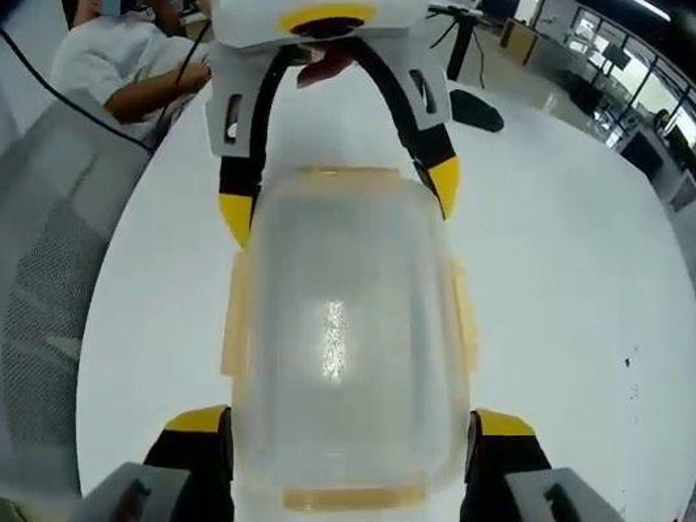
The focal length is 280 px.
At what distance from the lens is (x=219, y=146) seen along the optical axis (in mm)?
126

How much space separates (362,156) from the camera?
0.912ft

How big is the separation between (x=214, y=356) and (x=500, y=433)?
185 mm

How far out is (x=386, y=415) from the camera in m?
0.139

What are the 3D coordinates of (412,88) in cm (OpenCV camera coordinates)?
(3.2, -8.7, 11.7)

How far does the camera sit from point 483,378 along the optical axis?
0.179m

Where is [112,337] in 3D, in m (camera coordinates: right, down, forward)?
(-0.210, 0.064, 0.172)

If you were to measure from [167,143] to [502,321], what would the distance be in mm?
436

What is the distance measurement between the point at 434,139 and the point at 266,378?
166 millimetres

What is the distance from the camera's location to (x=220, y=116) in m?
0.117

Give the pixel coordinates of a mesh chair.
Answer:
(21, 323)

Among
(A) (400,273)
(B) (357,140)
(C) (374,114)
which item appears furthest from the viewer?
(C) (374,114)

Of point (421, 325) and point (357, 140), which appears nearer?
point (421, 325)

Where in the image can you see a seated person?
(133,55)

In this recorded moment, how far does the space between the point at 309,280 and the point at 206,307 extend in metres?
0.090

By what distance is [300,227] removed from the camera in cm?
19.0

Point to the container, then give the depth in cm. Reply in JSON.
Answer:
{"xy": [344, 336], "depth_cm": 16.2}

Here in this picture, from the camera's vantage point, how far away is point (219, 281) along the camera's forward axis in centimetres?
20.4

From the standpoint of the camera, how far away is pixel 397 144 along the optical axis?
0.292 meters

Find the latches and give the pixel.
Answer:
(236, 316)

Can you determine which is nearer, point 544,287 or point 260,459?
point 260,459
